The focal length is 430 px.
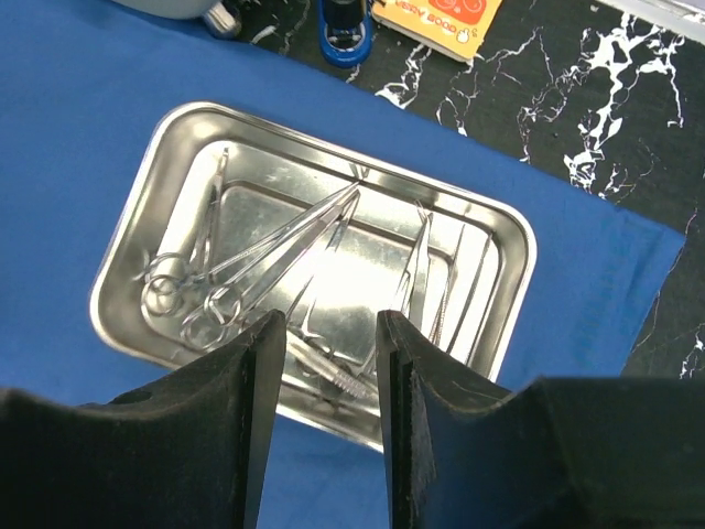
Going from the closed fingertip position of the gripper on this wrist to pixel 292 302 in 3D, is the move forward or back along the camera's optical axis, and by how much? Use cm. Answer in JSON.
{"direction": "forward", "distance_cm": 14.4}

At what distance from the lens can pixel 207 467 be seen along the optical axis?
63 millimetres

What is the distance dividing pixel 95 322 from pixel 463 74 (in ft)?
0.960

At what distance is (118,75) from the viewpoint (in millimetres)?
305

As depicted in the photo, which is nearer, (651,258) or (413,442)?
(413,442)

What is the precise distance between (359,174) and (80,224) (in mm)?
197

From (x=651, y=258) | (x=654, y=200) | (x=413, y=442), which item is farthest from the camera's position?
(x=654, y=200)

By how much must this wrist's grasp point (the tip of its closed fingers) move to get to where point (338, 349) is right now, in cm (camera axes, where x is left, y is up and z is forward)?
(0.2, -3.8, 14.1)

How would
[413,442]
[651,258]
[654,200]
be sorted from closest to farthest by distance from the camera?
[413,442] < [651,258] < [654,200]

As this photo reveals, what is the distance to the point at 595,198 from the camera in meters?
0.292

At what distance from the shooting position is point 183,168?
292 millimetres

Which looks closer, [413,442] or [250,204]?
[413,442]

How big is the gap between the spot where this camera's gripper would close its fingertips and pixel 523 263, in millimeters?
151

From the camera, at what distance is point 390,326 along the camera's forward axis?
122mm

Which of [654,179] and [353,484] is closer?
[353,484]

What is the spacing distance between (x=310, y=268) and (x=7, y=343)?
213 millimetres

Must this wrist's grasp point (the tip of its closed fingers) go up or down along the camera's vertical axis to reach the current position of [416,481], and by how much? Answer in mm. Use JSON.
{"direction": "down", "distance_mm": 19}

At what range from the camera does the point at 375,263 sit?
29.5 cm

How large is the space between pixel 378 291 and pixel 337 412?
0.084 metres

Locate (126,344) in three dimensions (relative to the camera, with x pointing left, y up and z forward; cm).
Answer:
(13.5, -4.5, 25.6)

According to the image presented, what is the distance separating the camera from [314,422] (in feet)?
0.819

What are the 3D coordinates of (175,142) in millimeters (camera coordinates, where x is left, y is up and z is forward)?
(112, 79, 272)

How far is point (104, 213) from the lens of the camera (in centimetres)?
30.0

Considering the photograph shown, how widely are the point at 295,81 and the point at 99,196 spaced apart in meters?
0.159

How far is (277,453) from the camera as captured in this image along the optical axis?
0.930 feet

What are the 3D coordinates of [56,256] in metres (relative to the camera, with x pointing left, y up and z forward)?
(0.206, 0.009, 0.298)

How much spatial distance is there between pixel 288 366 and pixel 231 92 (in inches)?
7.64
